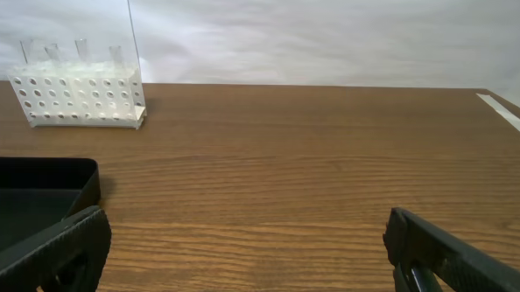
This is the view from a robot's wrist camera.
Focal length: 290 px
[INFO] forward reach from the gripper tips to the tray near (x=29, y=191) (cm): 16
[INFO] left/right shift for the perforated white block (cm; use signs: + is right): -28
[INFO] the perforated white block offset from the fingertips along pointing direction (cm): 32
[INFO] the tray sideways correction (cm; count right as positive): -27
